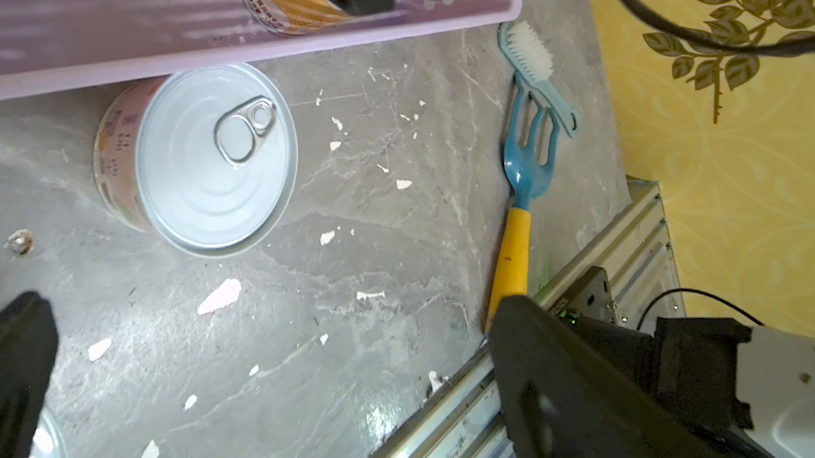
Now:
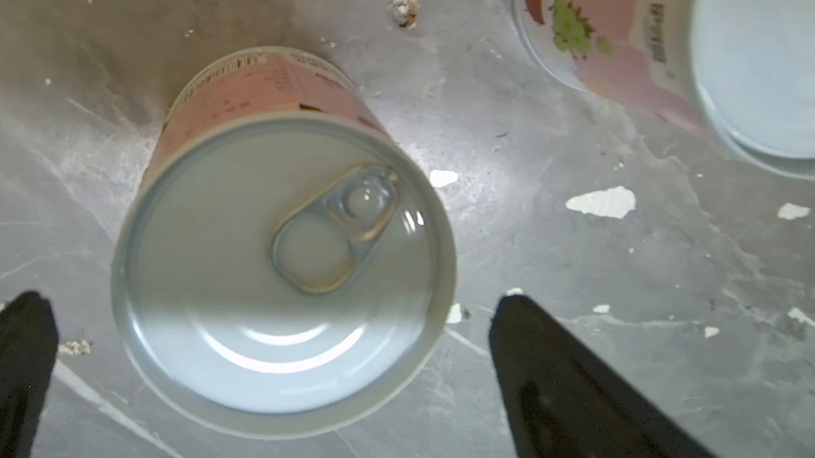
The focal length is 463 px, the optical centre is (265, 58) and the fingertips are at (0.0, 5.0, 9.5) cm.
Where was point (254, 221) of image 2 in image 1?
out of view
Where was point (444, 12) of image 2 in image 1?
[54, 228]
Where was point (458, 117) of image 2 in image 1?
[93, 296]
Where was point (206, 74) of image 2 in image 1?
out of view
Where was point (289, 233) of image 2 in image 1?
out of view
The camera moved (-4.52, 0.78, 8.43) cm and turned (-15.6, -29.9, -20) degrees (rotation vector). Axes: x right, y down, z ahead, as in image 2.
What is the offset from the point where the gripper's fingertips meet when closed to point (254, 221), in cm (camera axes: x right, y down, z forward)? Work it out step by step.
Match in image 1: out of view, so can't triangulate
Depth by eye ≈ 10.0 cm
Right of the camera ≈ -0.2 cm
Down from the camera ≈ 3.3 cm
Offset = (right, down, depth) − fingertips = (-0.2, 3.3, 10.0) − (0.0, 5.0, 9.5) = (-0.2, -1.7, 0.5) cm
Is that point where the fingertips would close? maybe
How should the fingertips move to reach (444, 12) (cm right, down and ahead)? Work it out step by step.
Match in image 1: (54, 228)
Lens distortion: small
With the camera's turn undone = (54, 228) rotated by (15.6, 29.9, 20) degrees = (291, 54)
Shift in x = 291 − 444 = -153 px
Pixels from centre = 291 − 265 = 26 px
Depth = (focal length × move right − pixels from centre × move ahead) ÷ shift = (463 × (-4.52) − 26 × 8.43) ÷ (-153) = (-2092.76 − 219.18) ÷ (-153) = -2311.94 ÷ (-153) = 15.1 cm
Right of the camera = (x − centre x) × depth ÷ focal length = (444 − 265) × 15.1 ÷ 463 = 5.8 cm
Down from the camera = (y − centre y) × depth ÷ focal length = (12 − 58) × 15.1 ÷ 463 = -1.5 cm
Offset = (right, down, depth) − fingertips = (5.8, -1.5, 15.1) − (0.0, 5.0, 9.5) = (5.8, -6.5, 5.6) cm
Is that point where the fingertips would close? no
